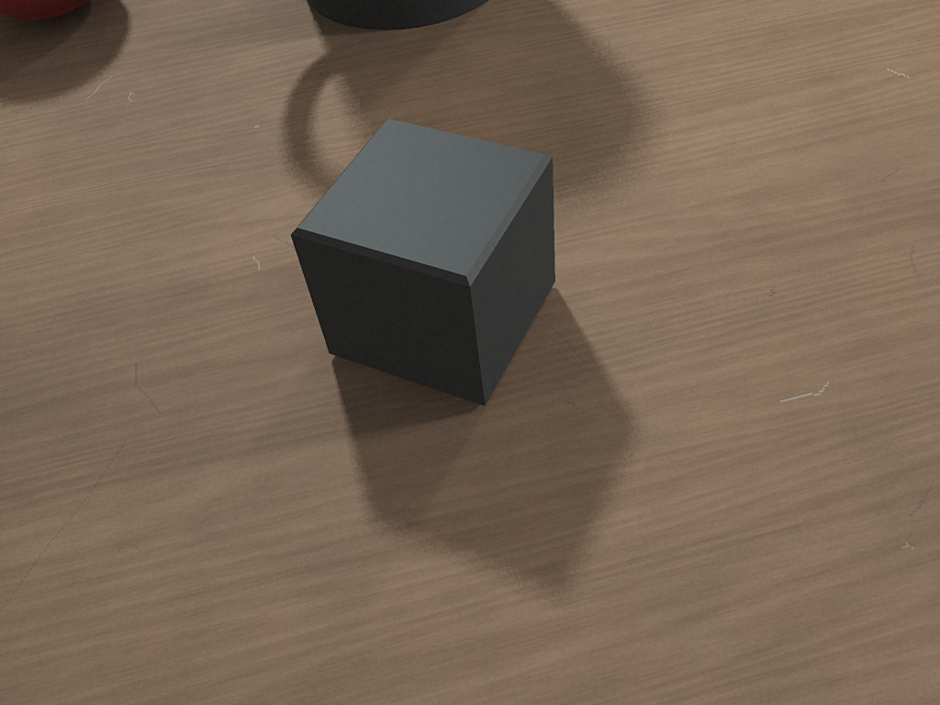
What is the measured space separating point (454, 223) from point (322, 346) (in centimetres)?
6.4

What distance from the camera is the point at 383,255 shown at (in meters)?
0.21

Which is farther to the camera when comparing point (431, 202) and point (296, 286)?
point (296, 286)

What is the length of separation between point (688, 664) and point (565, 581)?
0.103 ft

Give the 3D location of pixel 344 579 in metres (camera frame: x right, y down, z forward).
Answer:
(-0.029, 0.052, 0.209)

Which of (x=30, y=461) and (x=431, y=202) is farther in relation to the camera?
(x=30, y=461)

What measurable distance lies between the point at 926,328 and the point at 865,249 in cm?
3.2

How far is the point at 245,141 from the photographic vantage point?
320mm

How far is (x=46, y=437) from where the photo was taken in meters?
0.24

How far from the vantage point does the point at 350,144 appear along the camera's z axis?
0.31 m

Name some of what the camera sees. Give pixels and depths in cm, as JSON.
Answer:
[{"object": "block", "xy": [431, 256], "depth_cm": 20.6}]

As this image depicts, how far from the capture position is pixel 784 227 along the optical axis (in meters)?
0.27

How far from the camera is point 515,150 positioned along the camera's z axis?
0.747 feet

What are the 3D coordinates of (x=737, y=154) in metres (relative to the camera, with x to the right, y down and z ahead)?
(0.086, -0.064, 0.292)

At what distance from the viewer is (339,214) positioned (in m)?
0.22

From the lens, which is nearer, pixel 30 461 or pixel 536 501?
pixel 536 501

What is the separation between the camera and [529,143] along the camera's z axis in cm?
30.5

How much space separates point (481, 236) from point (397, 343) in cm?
4.0
